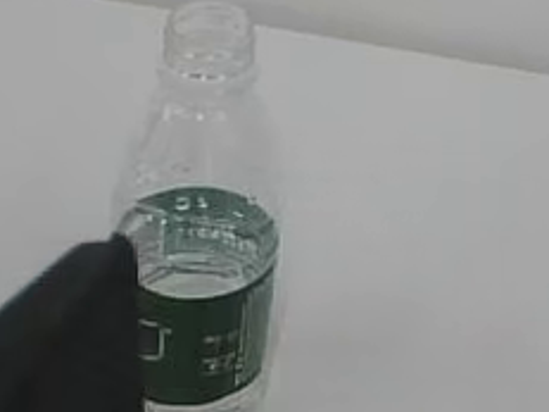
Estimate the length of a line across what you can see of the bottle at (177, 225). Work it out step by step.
Physical span ≈ 5.3 cm
Edge pixels: (119, 231), (275, 216)
Span in pixels = √((275 - 119)² + (231 - 216)²) = 157 px
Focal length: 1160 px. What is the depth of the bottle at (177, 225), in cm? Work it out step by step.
Distance from the camera = focal length · physical span / span in pixels = 1160 · 5.3 / 157 = 39.2 cm
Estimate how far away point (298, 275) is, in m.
0.529
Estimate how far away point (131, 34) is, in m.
0.668
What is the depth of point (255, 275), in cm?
41.1
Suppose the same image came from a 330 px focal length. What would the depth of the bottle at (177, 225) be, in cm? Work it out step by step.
Distance from the camera = focal length · physical span / span in pixels = 330 · 5.3 / 157 = 11.1 cm
